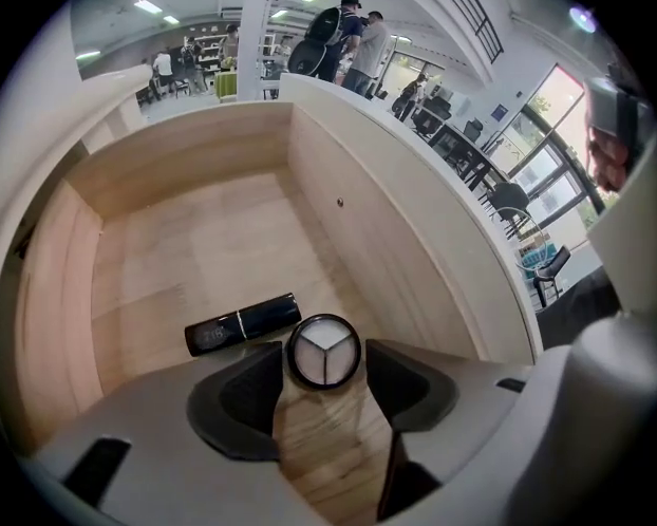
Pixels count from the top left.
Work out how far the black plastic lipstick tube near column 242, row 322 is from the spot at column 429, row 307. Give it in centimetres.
10.9
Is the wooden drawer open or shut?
The wooden drawer is open.
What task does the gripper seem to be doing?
Handling makeup items in a drawer
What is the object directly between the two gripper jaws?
It is a round, black-rimmed compact with three pale sections.
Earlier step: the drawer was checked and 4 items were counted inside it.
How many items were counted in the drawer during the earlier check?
4 items
